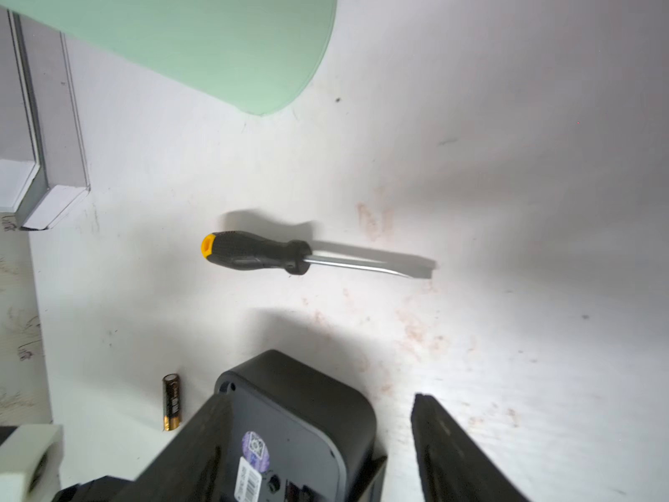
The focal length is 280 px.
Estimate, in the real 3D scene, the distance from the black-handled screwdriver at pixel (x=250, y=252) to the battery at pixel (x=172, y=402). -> about 7.4 in
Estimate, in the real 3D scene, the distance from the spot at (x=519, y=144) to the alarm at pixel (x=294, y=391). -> about 6.5 in
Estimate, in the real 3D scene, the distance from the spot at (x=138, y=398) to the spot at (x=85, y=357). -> about 6.1 in
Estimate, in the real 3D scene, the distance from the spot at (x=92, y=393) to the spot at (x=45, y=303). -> about 8.1 in
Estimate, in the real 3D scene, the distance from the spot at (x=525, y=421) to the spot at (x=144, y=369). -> about 13.8 in
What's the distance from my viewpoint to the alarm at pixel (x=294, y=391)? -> about 6.6 in
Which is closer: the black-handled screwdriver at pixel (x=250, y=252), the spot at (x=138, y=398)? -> the black-handled screwdriver at pixel (x=250, y=252)
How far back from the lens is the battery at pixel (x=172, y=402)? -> about 10.3 in
